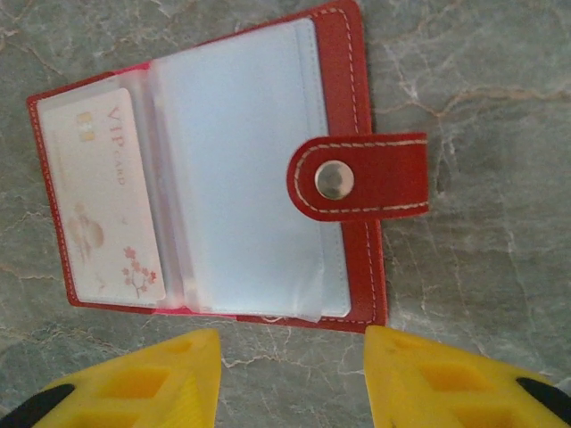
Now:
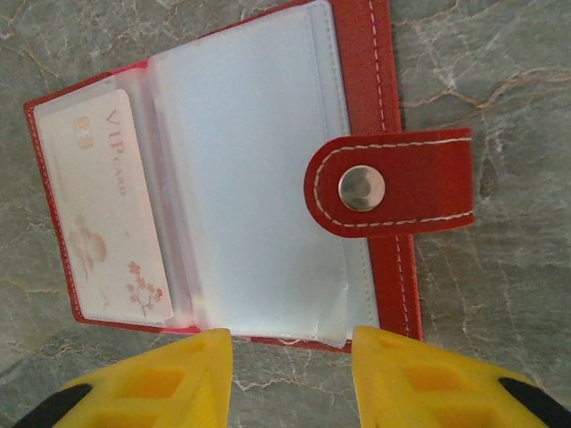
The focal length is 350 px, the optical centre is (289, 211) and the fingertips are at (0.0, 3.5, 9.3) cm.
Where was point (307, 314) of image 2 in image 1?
[287, 293]
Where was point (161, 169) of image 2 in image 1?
[159, 162]
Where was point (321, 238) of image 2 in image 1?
[300, 223]
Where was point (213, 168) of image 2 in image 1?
[207, 162]
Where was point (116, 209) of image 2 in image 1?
[115, 198]
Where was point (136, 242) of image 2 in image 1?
[132, 228]
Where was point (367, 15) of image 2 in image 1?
[344, 34]
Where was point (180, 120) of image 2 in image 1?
[178, 118]
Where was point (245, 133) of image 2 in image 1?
[236, 131]
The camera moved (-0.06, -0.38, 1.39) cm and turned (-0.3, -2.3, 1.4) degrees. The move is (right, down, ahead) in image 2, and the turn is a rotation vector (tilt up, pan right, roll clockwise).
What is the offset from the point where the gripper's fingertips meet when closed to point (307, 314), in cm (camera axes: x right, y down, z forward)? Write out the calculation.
Same point in image 1: (287, 293)
Lens distortion: small
Corrected for the turn = (287, 293) rotated by (0.3, 2.3, -1.4) degrees = (303, 291)
Disparity in y = 291 - 314 = -23 px
Pixels from centre = 291 - 211 = 80 px
Depth = (focal length * move down - pixels from centre * move ahead) / disparity = (350 * (-0.38) - 80 * 1.39) / (-23) = (-133 - 111.2) / (-23) = -244.2 / (-23) = 10.6 cm
Right of the camera = (x - centre x) * depth / focal length = (307 - 289) * 10.6 / 350 = 0.5 cm
Down from the camera = (y - centre y) * depth / focal length = (314 - 211) * 10.6 / 350 = 3.1 cm
From the fingertips = (right, down, depth) - fingertips = (0.5, 3.1, 10.6) - (0.0, 3.5, 9.3) = (0.5, -0.4, 1.3) cm
If I closed now, would that point be between the fingertips? maybe
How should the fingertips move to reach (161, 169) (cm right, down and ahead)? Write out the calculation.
Same point in image 1: (159, 162)
Lens distortion: small, but there's too little parallax to triangulate reliably
Depth: about 12.3 cm
Right of the camera = (x - centre x) * depth / focal length = (161 - 289) * 12.3 / 350 = -4.5 cm
Down from the camera = (y - centre y) * depth / focal length = (169 - 211) * 12.3 / 350 = -1.5 cm
From the fingertips = (right, down, depth) - fingertips = (-4.5, -1.5, 12.3) - (0.0, 3.5, 9.3) = (-4.5, -5.0, 3.0) cm
If I closed now, would that point be between the fingertips? no
